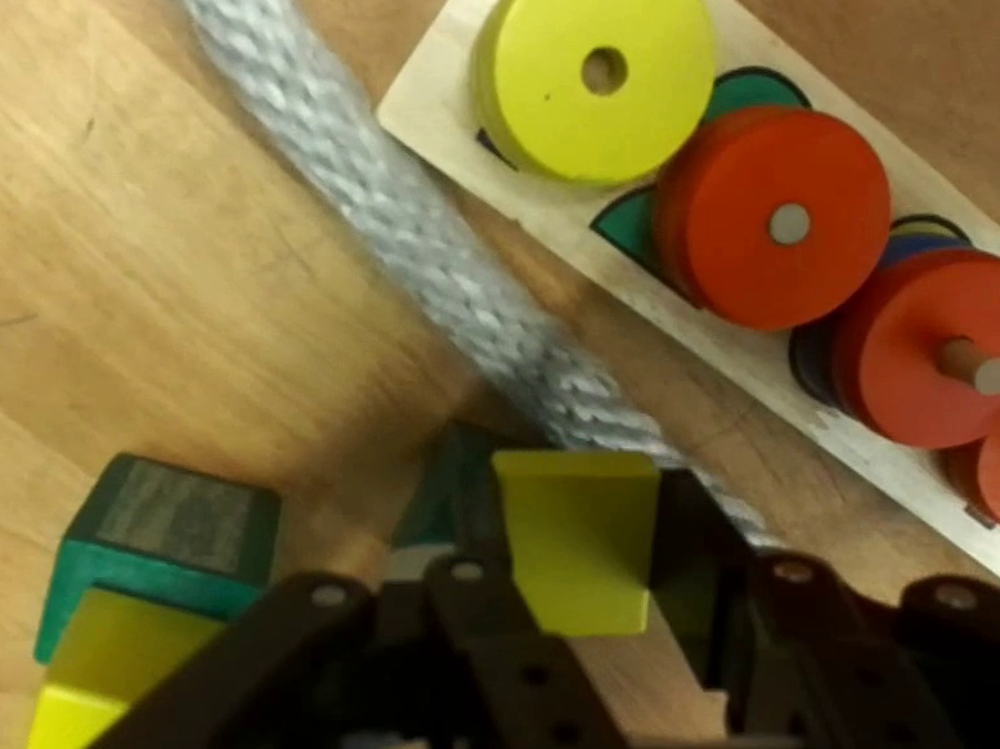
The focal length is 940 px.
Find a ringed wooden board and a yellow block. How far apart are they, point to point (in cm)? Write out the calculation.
Ringed wooden board: at (430, 120), depth ≈ 16.9 cm
Yellow block: at (578, 496), depth ≈ 16.0 cm
Offset in the image plane ≈ 7.1 cm
Depth offset = 16.9 - 16.0 = 0.9 cm
Distance = sqrt(offset in the image plane^2 + depth offset^2) = sqrt(7.1^2 + 0.9^2) = 7.2 cm
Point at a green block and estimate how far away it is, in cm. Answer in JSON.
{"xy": [173, 534], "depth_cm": 17.2}
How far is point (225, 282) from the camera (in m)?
0.188
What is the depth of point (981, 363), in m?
0.156
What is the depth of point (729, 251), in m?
0.158
